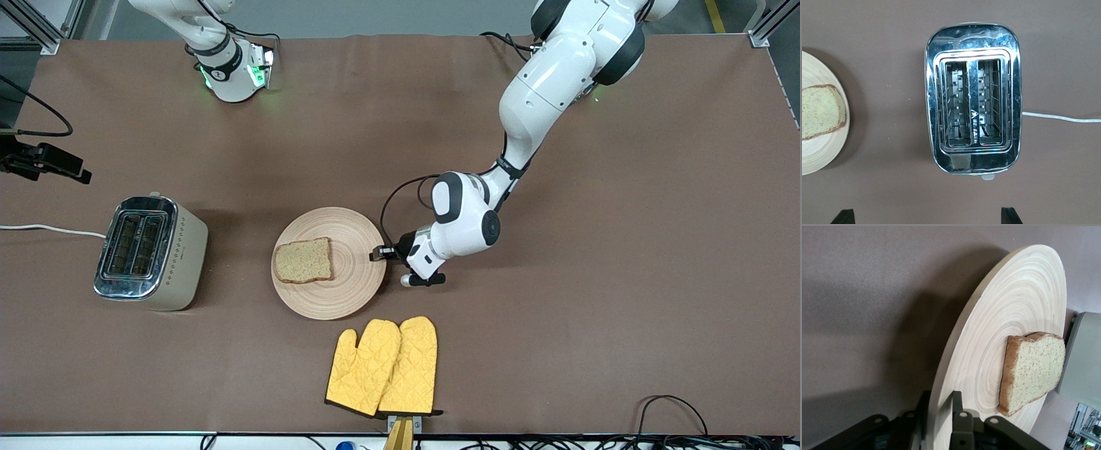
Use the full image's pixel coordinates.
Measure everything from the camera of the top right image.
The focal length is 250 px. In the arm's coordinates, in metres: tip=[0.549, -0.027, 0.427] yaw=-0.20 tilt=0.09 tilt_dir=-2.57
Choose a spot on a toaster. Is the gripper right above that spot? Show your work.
Toaster: at (973, 108)
Going straight down, the gripper lands at: (946, 130)
Gap right in the picture ≈ 0.044 m
Gap up in the picture ≈ 0.038 m
Picture right, in the arm's axes = (cos(yaw), sin(yaw)) = (cos(-0.20), sin(-0.20)) = (0.980, -0.199)
Picture up, in the arm's axes = (-sin(yaw), cos(yaw)) = (0.199, 0.980)
Move = gap right × picture right + gap up × picture up = 0.044 × (0.980, -0.199) + 0.038 × (0.199, 0.980) = (0.051, 0.028) m
Goal = tip + move = (0.549, -0.027) + (0.051, 0.028) = (0.600, 0.001) m
Distance to move = √(0.051² + 0.028²) = 0.058 m
Lined up (within 0.02 m)? 0.058 ≥ 0.02, so no
